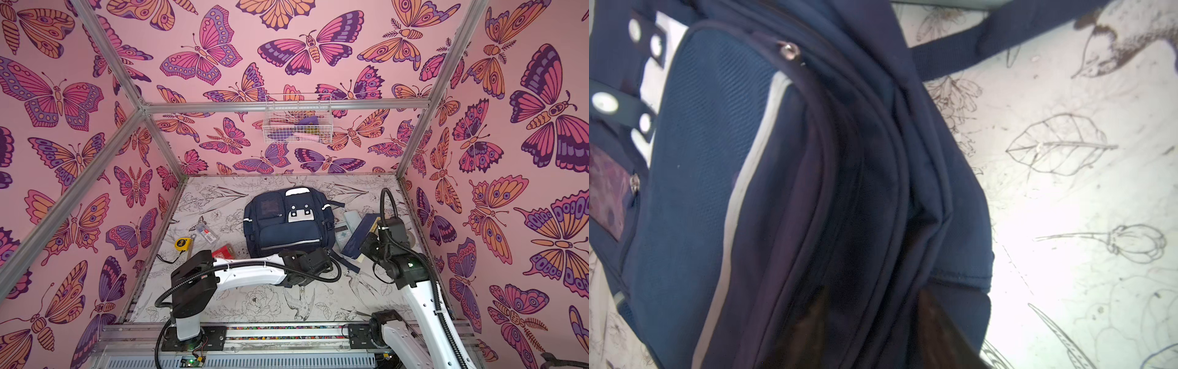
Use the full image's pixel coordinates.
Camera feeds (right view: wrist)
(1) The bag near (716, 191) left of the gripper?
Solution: yes
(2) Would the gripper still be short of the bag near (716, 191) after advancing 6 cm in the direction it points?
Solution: no
